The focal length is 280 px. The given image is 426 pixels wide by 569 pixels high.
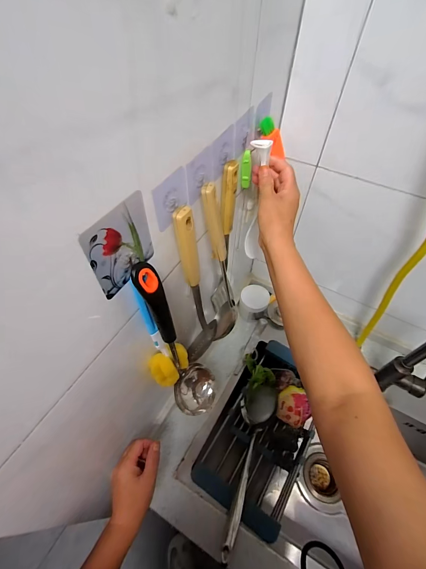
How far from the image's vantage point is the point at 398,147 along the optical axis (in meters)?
0.461

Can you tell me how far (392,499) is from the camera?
0.710ft

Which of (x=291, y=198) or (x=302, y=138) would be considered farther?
(x=302, y=138)

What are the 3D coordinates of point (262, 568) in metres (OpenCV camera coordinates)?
(0.086, 0.495, 0.485)

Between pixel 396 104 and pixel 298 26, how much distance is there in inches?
7.29

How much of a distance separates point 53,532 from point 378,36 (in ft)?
5.592

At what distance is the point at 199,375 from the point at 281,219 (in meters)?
0.298

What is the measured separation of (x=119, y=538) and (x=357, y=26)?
0.773m

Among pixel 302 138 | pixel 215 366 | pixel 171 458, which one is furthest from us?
pixel 215 366

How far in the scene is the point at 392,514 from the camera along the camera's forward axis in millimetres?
209

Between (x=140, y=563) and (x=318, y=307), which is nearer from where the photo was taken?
(x=318, y=307)

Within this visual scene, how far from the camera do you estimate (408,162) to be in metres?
0.465

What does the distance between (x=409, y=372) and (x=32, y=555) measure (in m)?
1.431

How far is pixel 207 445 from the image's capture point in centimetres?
61.2

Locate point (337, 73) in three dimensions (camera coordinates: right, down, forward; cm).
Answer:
(18.9, -32.1, 43.3)

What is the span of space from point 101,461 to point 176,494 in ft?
0.612

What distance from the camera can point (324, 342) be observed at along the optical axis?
0.335 m

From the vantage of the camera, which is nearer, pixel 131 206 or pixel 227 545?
pixel 131 206

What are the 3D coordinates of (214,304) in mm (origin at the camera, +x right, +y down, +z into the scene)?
(2, 44, 608)

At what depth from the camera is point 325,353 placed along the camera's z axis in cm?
33.3

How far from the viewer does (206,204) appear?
0.351 meters

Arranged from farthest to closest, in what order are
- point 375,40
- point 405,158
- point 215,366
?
point 215,366
point 405,158
point 375,40

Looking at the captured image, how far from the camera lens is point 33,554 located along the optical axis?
103.1 centimetres
